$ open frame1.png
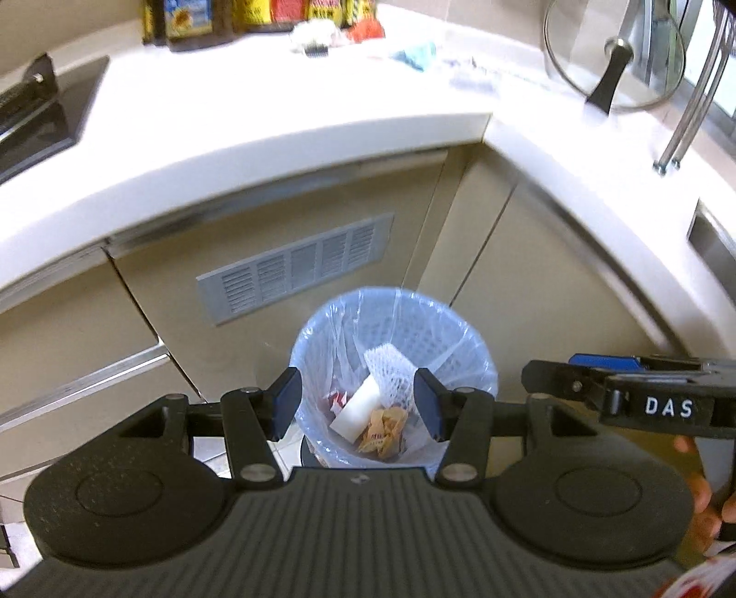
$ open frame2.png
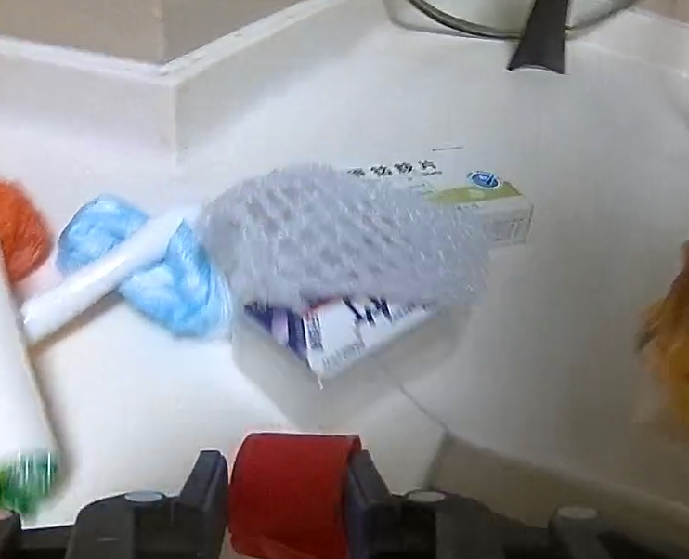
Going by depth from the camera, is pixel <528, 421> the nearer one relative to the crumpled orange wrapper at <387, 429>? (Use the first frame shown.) Yes
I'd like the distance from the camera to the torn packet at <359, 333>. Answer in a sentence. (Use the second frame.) The distance from the camera to the torn packet at <359, 333> is 257 mm.
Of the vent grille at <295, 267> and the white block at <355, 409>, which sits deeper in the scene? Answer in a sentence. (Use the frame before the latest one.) Of the vent grille at <295, 267> and the white block at <355, 409>, the more remote from the camera is the white block.
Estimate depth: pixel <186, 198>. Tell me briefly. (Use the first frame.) Pixel <186, 198> is at a depth of 205 mm.
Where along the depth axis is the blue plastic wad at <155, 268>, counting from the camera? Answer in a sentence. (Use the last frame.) Looking through the camera, the blue plastic wad at <155, 268> is about 284 mm away.
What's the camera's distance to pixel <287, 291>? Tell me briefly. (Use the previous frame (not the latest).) The distance between the lens and pixel <287, 291> is 392 mm.
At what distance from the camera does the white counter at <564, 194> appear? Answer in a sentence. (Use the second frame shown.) The white counter at <564, 194> lies at roughly 428 mm from the camera.
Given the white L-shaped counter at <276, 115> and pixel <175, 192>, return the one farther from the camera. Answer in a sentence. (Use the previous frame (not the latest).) Of the white L-shaped counter at <276, 115> and pixel <175, 192>, the one sitting further away is the white L-shaped counter at <276, 115>.
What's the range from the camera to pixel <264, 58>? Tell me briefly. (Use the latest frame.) Pixel <264, 58> lies at roughly 465 mm from the camera.
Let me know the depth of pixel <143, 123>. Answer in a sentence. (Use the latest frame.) Seen from the camera, pixel <143, 123> lies at a depth of 400 mm.
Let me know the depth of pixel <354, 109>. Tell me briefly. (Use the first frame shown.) Looking through the camera, pixel <354, 109> is about 251 mm away.
